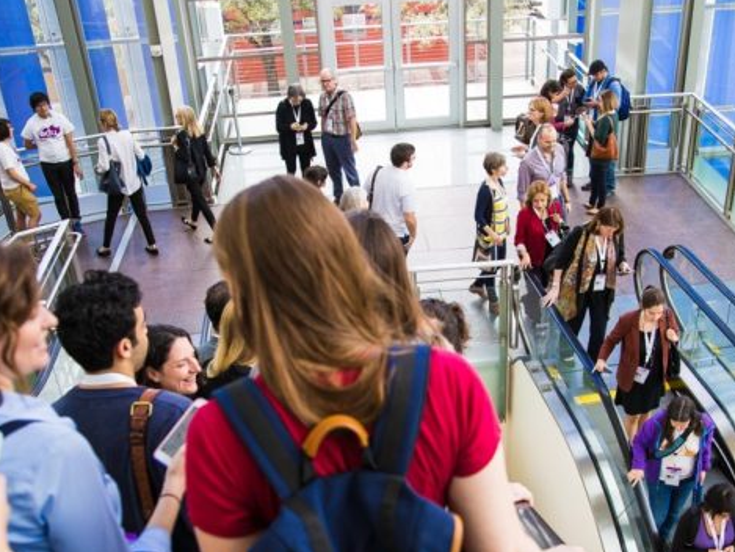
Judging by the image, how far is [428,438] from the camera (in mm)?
1279

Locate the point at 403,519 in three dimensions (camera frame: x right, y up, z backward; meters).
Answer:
(0.06, -0.39, -1.23)

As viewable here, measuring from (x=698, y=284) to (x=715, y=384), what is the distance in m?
0.92

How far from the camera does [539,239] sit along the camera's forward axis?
626cm

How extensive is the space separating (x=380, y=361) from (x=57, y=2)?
30.5 feet

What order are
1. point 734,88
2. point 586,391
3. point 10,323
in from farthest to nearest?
point 734,88 → point 586,391 → point 10,323

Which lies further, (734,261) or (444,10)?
(444,10)

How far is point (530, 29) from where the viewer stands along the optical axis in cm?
1293

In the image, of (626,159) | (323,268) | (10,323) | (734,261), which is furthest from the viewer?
(626,159)

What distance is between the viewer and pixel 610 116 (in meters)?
8.19

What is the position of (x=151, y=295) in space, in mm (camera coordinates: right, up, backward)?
(-2103, -192, -7744)

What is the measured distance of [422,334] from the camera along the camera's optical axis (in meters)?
1.50

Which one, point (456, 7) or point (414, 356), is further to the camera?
point (456, 7)

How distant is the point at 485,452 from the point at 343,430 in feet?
0.89

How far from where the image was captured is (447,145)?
1198 centimetres

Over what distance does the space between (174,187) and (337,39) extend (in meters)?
4.16

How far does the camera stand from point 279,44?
12.3 m

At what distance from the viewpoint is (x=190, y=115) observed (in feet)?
27.0

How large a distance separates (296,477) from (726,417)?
614 centimetres

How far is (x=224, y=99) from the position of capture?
12.3m

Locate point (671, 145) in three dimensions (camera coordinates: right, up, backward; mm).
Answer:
(3853, 1660, -9638)

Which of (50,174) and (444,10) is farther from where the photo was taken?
(444,10)

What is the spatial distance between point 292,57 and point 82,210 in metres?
4.21
